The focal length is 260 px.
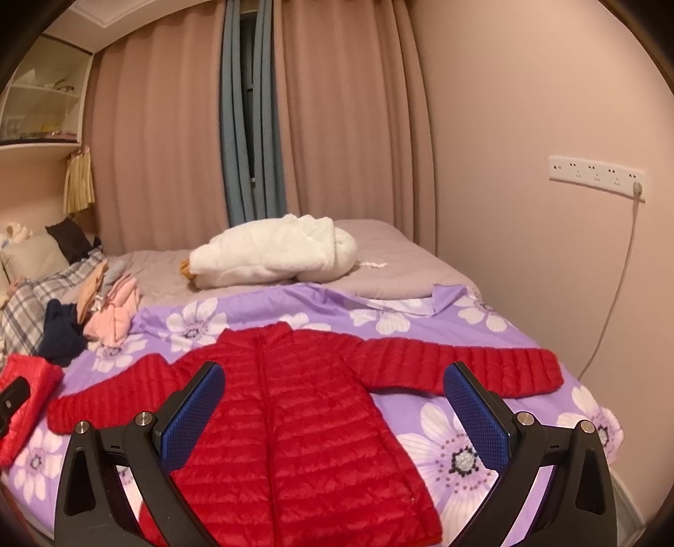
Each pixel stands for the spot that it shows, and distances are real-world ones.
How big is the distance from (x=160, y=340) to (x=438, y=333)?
0.769 metres

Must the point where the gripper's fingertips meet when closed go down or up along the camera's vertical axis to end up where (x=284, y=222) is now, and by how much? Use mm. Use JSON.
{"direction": "up", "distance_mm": 249}

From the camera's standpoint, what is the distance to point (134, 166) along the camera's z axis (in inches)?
44.27

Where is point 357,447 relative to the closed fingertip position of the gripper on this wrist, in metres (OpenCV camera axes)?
(0.030, 0.184, 0.186)

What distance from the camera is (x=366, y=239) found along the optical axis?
44.92 inches

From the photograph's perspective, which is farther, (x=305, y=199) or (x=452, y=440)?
(x=305, y=199)

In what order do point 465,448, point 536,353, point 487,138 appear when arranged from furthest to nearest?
point 487,138, point 536,353, point 465,448

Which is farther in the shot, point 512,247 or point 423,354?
point 512,247

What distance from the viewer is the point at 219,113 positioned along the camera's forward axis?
3.700 ft

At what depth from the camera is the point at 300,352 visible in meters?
0.533

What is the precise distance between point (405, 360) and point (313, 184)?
118.2 centimetres

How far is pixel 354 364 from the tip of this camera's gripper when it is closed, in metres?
0.368

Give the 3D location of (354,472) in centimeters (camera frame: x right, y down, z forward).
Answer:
(2.4, 23.5, 27.5)

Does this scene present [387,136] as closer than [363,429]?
No

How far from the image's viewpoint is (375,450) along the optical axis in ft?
1.001

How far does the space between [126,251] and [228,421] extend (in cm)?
161.2

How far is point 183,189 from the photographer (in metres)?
1.266

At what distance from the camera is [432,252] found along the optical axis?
1641mm

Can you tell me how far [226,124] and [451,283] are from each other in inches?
54.28

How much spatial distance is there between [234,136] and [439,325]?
1.375 metres

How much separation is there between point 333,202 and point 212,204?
2.317 feet

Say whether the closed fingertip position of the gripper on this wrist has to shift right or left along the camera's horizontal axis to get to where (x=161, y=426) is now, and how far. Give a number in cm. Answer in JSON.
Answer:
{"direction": "left", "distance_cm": 5.8}

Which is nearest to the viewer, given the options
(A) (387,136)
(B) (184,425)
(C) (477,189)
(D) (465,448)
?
(B) (184,425)

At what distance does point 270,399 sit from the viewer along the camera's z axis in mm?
418

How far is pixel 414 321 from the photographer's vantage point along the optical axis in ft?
2.094

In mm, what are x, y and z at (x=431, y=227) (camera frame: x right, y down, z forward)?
(617, -405, 1574)

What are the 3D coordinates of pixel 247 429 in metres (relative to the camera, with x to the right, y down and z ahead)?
(-0.139, 0.221, 0.351)
